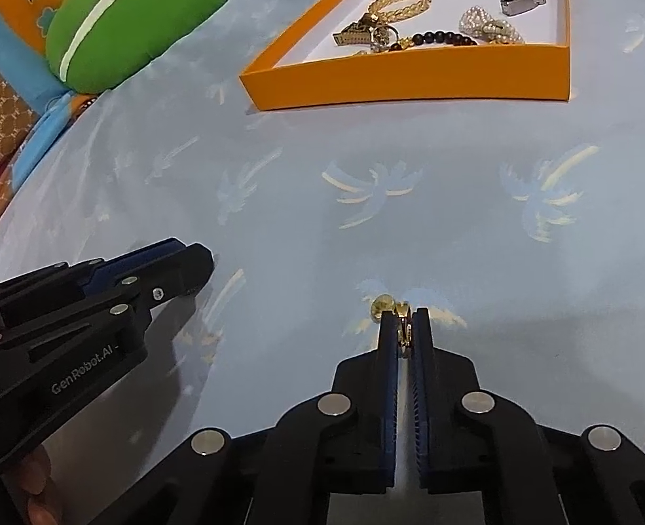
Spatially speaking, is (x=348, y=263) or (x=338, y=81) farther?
(x=338, y=81)

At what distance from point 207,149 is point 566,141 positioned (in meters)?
0.228

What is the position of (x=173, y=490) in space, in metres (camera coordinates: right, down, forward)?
(-0.030, 0.042, 0.063)

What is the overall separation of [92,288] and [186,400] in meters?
0.064

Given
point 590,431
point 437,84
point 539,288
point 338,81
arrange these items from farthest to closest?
point 338,81 > point 437,84 > point 539,288 > point 590,431

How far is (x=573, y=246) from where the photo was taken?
12.2 centimetres

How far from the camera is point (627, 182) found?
0.403 ft

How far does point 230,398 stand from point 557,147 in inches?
6.68

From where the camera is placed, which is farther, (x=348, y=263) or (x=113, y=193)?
(x=113, y=193)

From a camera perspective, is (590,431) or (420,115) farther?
(420,115)

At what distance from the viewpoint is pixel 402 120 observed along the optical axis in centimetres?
20.1

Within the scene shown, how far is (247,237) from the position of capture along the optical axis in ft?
0.649

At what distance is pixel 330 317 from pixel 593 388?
3.71 inches

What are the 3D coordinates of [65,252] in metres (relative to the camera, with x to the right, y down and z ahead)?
(-0.217, -0.003, 0.290)

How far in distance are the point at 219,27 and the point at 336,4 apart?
0.815ft

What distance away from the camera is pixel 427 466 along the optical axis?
0.068 metres

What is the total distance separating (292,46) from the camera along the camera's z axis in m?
0.287

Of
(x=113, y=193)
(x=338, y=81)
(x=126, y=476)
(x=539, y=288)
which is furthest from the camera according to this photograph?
(x=113, y=193)

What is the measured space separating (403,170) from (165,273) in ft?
0.376

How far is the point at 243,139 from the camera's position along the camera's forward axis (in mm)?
259

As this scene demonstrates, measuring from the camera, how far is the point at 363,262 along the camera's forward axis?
158 mm

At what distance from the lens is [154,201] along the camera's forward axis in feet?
0.863

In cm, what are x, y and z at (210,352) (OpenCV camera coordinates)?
(-4.9, 3.8, 16.6)
